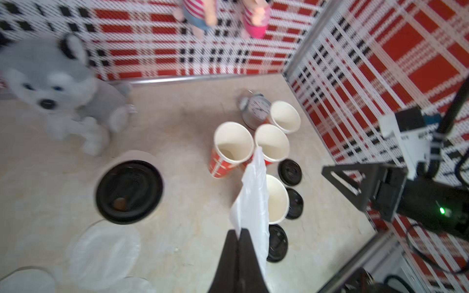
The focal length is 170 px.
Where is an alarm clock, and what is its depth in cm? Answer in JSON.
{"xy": [255, 111], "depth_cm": 57.1}
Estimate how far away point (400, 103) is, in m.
0.511
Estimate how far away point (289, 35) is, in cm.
65.7
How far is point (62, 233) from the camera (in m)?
0.330
